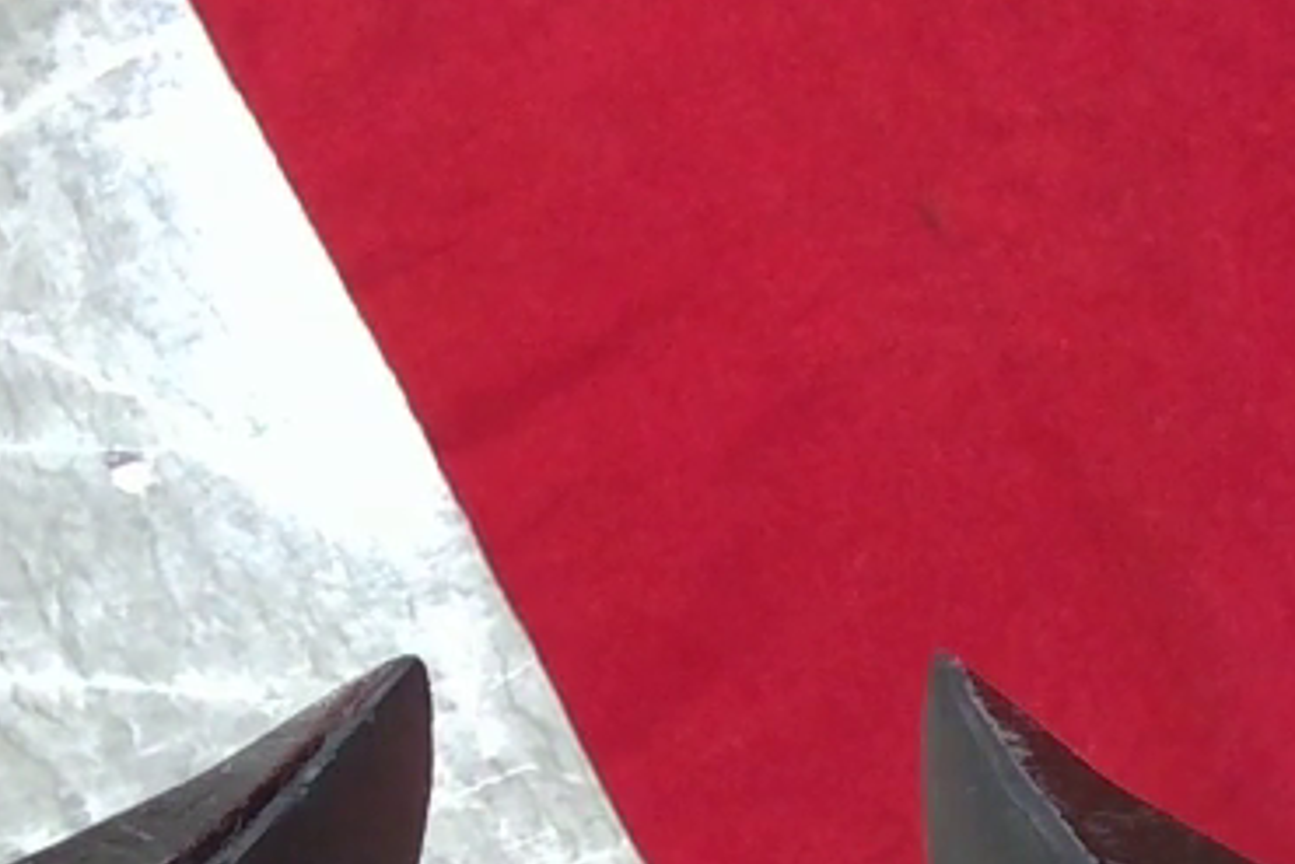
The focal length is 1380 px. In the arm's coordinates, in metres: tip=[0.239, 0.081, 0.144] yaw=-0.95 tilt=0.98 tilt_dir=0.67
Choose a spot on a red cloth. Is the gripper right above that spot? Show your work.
Red cloth: pixel (1128, 201)
Going straight down, the gripper lands at: (752, 684)
Error right in the image ≈ 0.079 m
Error up in the image ≈ 0.100 m
Image right, in the arm's axes = (cos(yaw), sin(yaw)) = (cos(-0.95), sin(-0.95)) = (0.582, -0.813)
Image up, in the arm's axes = (-sin(yaw), cos(yaw)) = (0.813, 0.582)
Move = error right × image right + error up × image up = 0.079 × (0.582, -0.813) + 0.100 × (0.813, 0.582) = (0.127, -0.006) m
Goal = tip + move = (0.239, 0.081) + (0.127, -0.006) = (0.366, 0.075) m
Length of the move = √(0.127² + (-0.006)²) = 0.127 m
Lined up (within 0.02 m)? 0.127 ≥ 0.02, so no
